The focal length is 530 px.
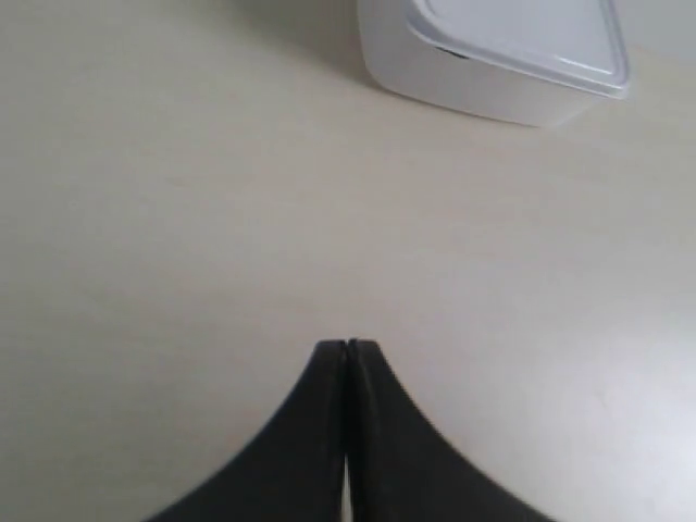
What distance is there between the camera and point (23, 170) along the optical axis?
238 mm

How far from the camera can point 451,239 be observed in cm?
33.2

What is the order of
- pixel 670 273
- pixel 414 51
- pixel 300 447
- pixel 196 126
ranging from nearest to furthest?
pixel 300 447 → pixel 196 126 → pixel 414 51 → pixel 670 273

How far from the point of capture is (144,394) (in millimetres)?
229

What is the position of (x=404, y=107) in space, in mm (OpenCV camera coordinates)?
(38, -85, 352)

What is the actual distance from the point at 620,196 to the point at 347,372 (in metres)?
0.392

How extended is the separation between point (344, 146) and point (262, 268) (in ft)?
0.311

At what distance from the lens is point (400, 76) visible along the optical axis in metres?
0.330

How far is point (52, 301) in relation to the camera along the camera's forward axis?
8.88 inches

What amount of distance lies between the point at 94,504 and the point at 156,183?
140mm

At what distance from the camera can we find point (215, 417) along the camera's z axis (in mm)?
238

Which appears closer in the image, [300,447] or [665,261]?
[300,447]

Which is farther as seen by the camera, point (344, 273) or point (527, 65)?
point (527, 65)

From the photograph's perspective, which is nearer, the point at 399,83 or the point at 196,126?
the point at 196,126

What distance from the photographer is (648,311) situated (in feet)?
1.279

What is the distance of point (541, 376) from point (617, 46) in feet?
0.759

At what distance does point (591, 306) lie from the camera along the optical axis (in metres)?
0.366

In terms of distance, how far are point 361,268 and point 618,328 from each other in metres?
0.198

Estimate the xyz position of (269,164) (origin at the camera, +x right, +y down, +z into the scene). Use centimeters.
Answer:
(-4.2, -4.0, 29.3)

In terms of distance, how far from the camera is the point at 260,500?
0.200 ft

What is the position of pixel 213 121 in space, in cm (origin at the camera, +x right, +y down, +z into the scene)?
(-7.1, -6.2, 28.7)

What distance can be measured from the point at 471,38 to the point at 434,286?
142mm

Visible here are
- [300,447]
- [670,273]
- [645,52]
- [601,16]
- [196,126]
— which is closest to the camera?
[300,447]
